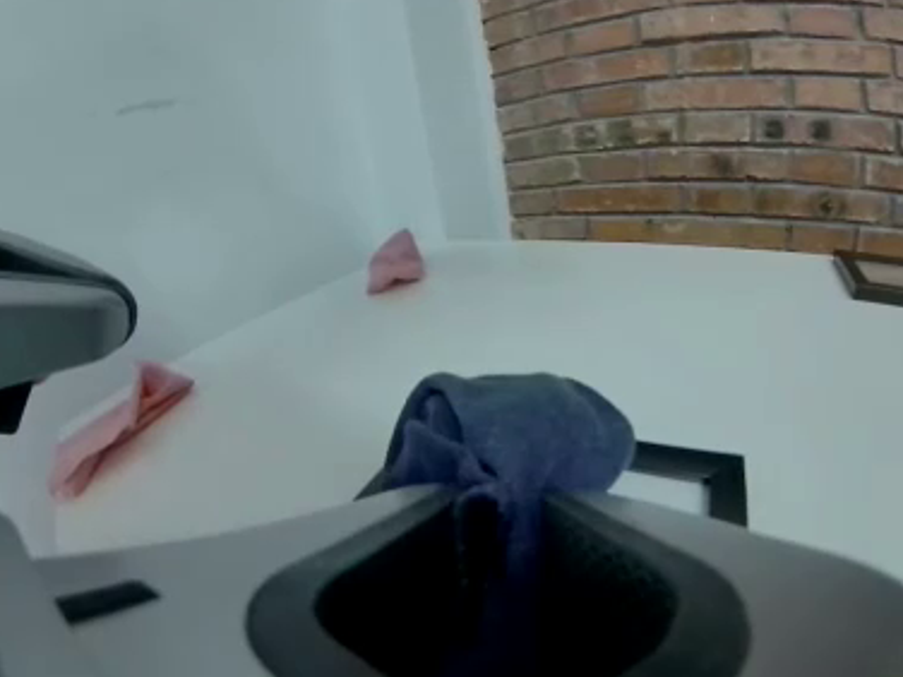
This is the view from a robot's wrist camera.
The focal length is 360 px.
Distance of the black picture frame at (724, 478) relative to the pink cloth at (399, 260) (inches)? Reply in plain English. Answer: About 16.5 in apart.
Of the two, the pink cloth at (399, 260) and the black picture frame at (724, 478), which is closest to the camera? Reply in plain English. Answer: That's the black picture frame.
